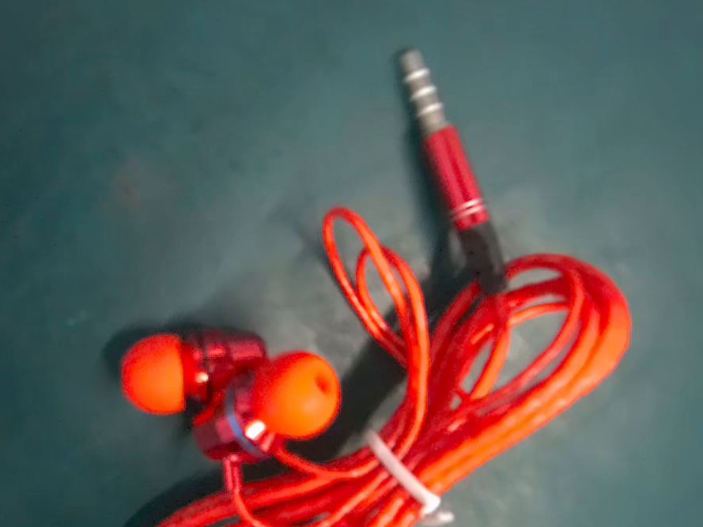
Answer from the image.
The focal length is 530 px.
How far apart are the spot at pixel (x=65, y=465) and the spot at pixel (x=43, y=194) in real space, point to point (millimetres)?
45 millimetres

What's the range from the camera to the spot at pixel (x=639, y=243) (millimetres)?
117 millimetres

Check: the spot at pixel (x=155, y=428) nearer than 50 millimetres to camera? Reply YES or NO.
NO

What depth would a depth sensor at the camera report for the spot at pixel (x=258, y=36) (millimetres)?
93 millimetres

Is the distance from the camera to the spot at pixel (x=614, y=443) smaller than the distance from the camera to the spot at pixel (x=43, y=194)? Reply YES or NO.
NO

